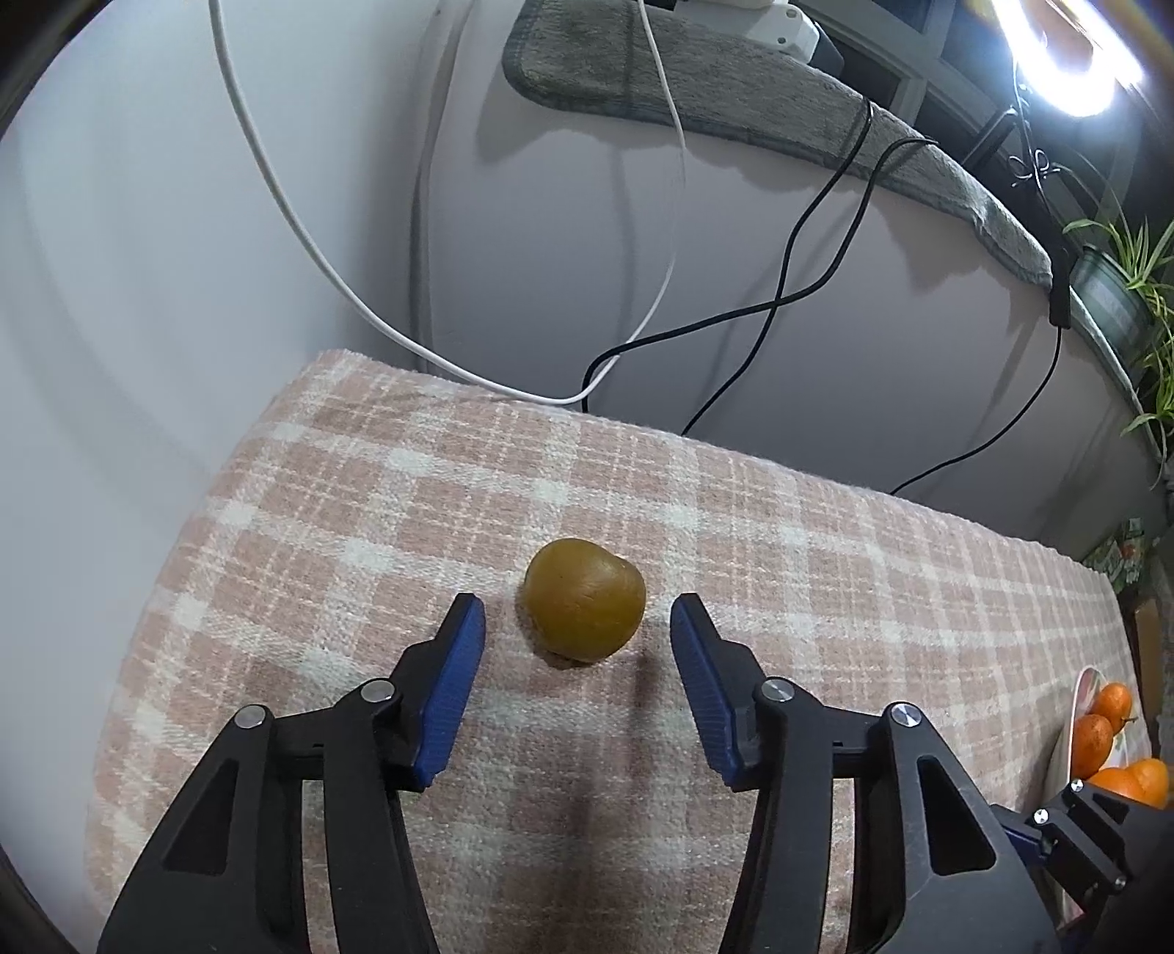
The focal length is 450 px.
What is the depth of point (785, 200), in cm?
22.1
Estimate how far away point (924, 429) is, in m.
0.33
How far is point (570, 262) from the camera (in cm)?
27.7
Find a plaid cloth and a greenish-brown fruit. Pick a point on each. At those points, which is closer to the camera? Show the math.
Plaid cloth: pixel (844, 588), depth ≈ 15.4 cm
Greenish-brown fruit: pixel (583, 610), depth ≈ 10.7 cm
Compare the depths: 10.7 < 15.4
Closer to the camera: greenish-brown fruit
